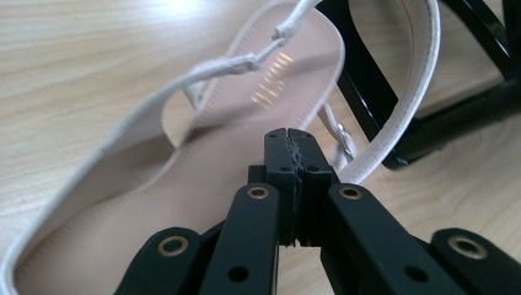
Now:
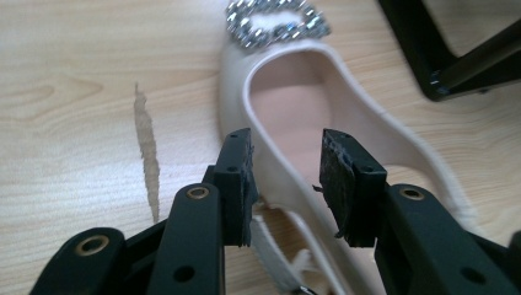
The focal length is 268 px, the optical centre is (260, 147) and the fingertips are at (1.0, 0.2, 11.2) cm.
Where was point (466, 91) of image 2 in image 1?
[425, 153]
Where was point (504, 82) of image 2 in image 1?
[460, 136]
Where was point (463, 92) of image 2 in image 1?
[423, 156]
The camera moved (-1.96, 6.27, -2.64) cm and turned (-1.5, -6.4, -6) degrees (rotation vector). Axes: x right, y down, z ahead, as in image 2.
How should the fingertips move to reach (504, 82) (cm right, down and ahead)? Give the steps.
In image 1: (460, 136)
Lens distortion: small
Without the rotation = (460, 136) rotated by (1.5, 6.4, 6) degrees = (512, 152)
Shift in y = 152 - 82 = 70 px
Pixels from centre = 152 - 147 = 5 px
Depth = (focal length * move down - pixels from centre * move ahead) / shift = (268 * 6.27 - 5 * (-2.64)) / 70 = (1680.36 - (-13.2)) / 70 = 1693.56 / 70 = 24.2 cm
Right of the camera ~ 22.3 cm
Down from the camera ~ -5.9 cm
From the fingertips = (right, down, depth) - fingertips = (22.3, -5.9, 24.2) - (1.0, 0.2, 11.2) = (21.3, -6.1, 13.0) cm
Between the fingers? no
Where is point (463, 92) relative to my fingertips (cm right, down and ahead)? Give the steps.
In image 1: (423, 156)
Lens distortion: small
Without the rotation = (423, 156) rotated by (1.5, 6.4, 6) degrees = (465, 169)
Shift in y = 169 - 92 = 77 px
Pixels from centre = 169 - 147 = 22 px
Depth = (focal length * move down - pixels from centre * move ahead) / shift = (268 * 6.27 - 22 * (-2.64)) / 77 = (1680.36 - (-58.08)) / 77 = 1738.44 / 77 = 22.6 cm
Right of the camera ~ 17.4 cm
Down from the camera ~ -4.7 cm
From the fingertips = (right, down, depth) - fingertips = (17.4, -4.7, 22.6) - (1.0, 0.2, 11.2) = (16.4, -4.9, 11.4) cm
Between the fingers? no
